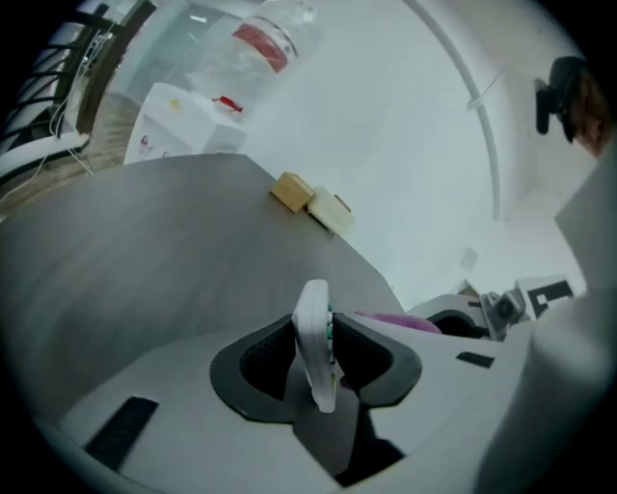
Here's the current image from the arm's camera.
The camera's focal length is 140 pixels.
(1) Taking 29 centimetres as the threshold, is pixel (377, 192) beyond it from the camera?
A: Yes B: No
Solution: A
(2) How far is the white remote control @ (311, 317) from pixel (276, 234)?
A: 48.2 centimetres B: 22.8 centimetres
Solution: B
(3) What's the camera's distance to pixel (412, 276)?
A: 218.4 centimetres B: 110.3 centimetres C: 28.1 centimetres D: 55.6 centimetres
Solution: B
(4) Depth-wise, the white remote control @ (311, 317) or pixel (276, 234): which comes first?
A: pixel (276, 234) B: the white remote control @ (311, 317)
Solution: B
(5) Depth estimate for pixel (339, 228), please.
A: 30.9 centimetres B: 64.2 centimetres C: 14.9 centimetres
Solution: B
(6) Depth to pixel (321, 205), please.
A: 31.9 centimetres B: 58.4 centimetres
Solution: B
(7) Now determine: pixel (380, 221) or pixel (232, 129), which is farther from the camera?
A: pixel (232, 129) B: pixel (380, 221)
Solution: B
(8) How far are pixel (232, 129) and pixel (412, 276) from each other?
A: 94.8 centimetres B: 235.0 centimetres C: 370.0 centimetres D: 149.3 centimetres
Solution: D
